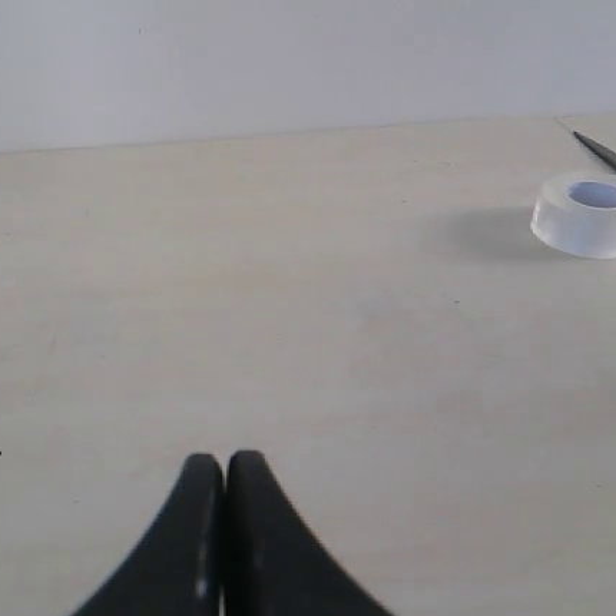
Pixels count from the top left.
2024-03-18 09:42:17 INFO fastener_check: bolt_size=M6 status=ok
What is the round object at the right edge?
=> A roll of tape
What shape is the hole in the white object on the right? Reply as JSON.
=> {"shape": "round"}
Q: lateral offset of the tape roll at pixel (x=593, y=214) from the end effector's fingertips. (in mm) Count right as positive.
=> 246
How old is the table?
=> The photo can't show how old the table is.
Find the depth of the tape roll at pixel (x=593, y=214). (in mm)
=> 471
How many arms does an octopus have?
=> An octopus has eight arms.
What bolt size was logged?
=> M6
